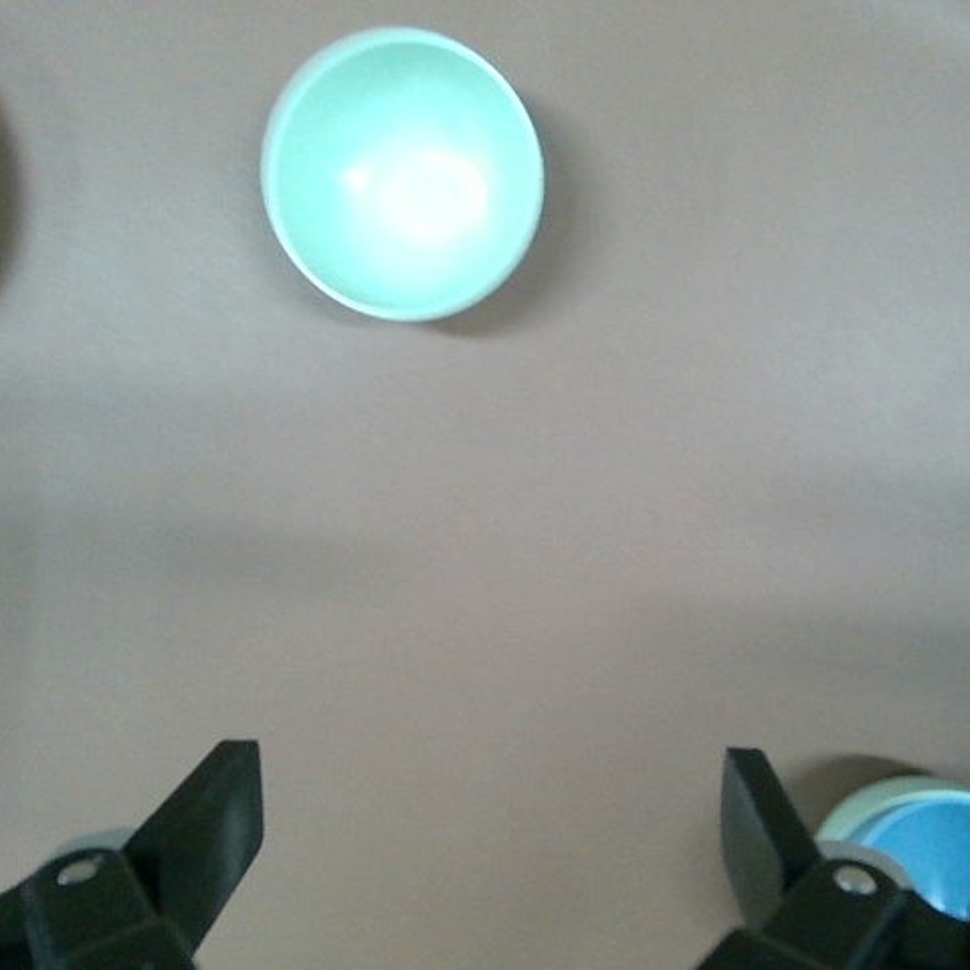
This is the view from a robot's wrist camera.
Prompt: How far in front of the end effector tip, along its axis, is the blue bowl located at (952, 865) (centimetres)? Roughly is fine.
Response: About 26 centimetres, forward only.

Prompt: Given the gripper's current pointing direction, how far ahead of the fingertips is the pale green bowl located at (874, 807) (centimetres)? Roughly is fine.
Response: I'd say 25 centimetres.

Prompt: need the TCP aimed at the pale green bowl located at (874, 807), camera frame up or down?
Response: Head down to aim at the pale green bowl located at (874, 807).

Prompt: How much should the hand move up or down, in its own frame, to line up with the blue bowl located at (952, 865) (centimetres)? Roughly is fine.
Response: I'd say 17 centimetres down.

